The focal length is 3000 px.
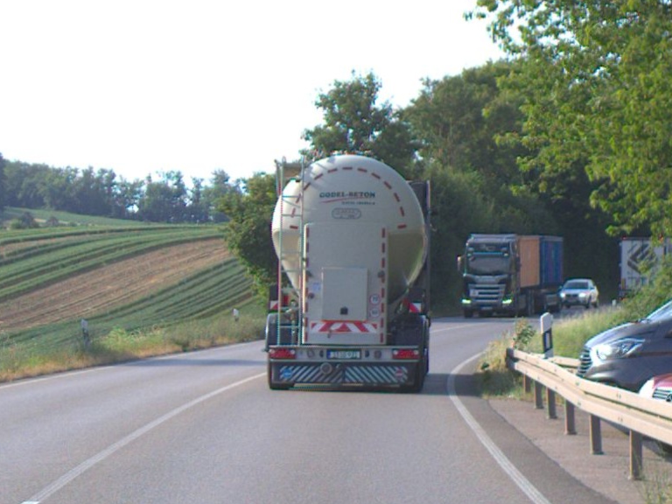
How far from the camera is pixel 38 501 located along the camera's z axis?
2149 cm

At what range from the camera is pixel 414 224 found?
4711 centimetres

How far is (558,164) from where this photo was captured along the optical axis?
46.1 metres

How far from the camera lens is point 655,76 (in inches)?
1722

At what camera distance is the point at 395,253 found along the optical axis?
155ft

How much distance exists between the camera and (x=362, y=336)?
47.1 metres
